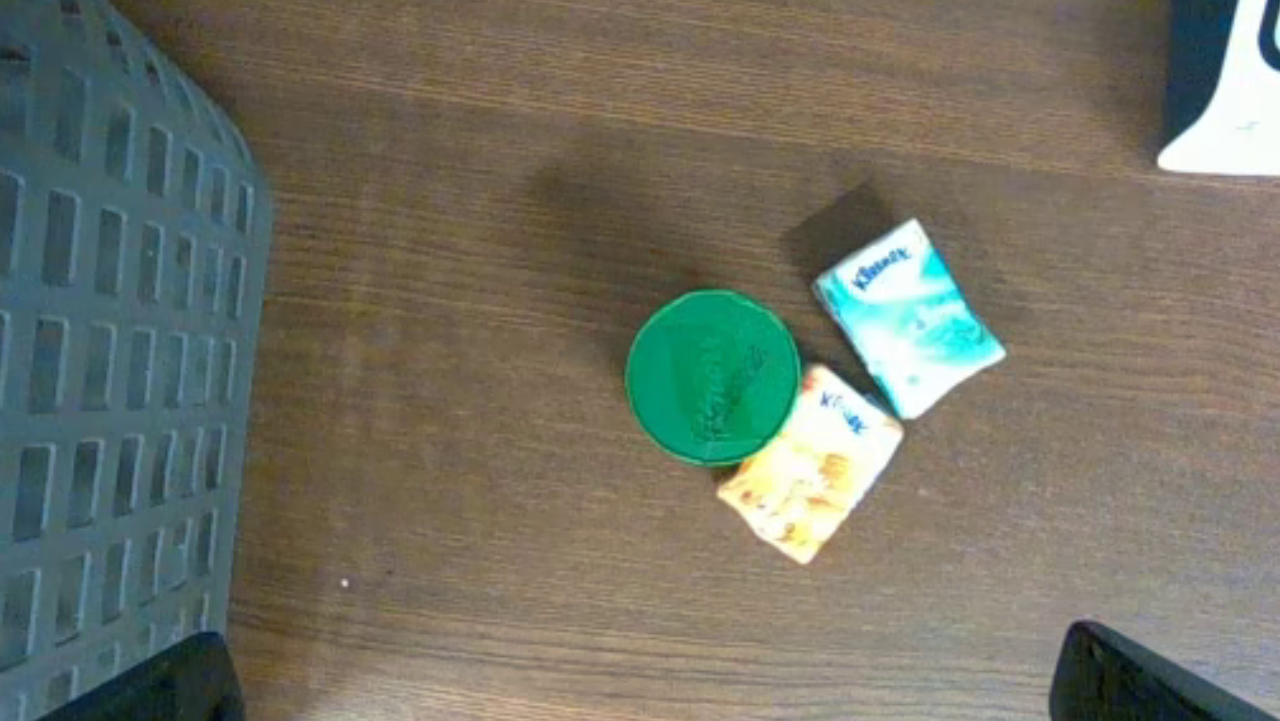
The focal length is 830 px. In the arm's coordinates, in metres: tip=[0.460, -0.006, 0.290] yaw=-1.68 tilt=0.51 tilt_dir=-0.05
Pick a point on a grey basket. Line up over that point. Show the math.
Grey basket: at (54, 206)
Spot straight below the gripper: (671, 484)
Error right in the image ≈ -0.180 m
Error up in the image ≈ 0.091 m
Image right, in the arm's axes = (cos(yaw), sin(yaw)) = (cos(-1.68), sin(-1.68)) = (-0.109, -0.994)
Image up, in the arm's axes = (-sin(yaw), cos(yaw)) = (0.994, -0.109)
Move = error right × image right + error up × image up = -0.180 × (-0.109, -0.994) + 0.091 × (0.994, -0.109) = (0.110, 0.169) m
Goal = tip + move = (0.460, -0.006) + (0.110, 0.169) = (0.570, 0.163) m
Distance to move = √(0.110² + 0.169²) = 0.202 m
Lined up to begin with (within 0.02 m)? 0.202 ≥ 0.02, so no
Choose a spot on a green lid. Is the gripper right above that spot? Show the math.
Green lid: at (714, 369)
Spot straight below the gripper: (671, 484)
Error right in the image ≈ 0.017 m
Error up in the image ≈ 0.050 m
Image right, in the arm's axes = (cos(yaw), sin(yaw)) = (cos(-1.68), sin(-1.68)) = (-0.109, -0.994)
Image up, in the arm's axes = (-sin(yaw), cos(yaw)) = (0.994, -0.109)
Move = error right × image right + error up × image up = 0.017 × (-0.109, -0.994) + 0.050 × (0.994, -0.109) = (0.048, -0.022) m
Goal = tip + move = (0.460, -0.006) + (0.048, -0.022) = (0.508, -0.028) m
Distance to move = √(0.048² + (-0.022)²) = 0.053 m
Lined up (within 0.02 m)? 0.053 ≥ 0.02, so no
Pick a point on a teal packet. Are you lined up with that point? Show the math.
Teal packet: at (890, 295)
Spot straight below the gripper: (671, 484)
Error right in the image ≈ 0.095 m
Error up in the image ≈ 0.086 m
Image right, in the arm's axes = (cos(yaw), sin(yaw)) = (cos(-1.68), sin(-1.68)) = (-0.109, -0.994)
Image up, in the arm's axes = (-sin(yaw), cos(yaw)) = (0.994, -0.109)
Move = error right × image right + error up × image up = 0.095 × (-0.109, -0.994) + 0.086 × (0.994, -0.109) = (0.075, -0.104) m
Goal = tip + move = (0.460, -0.006) + (0.075, -0.104) = (0.535, -0.110) m
Distance to move = √(0.075² + (-0.104)²) = 0.128 m
Lined up (within 0.02 m)? 0.128 ≥ 0.02, so no
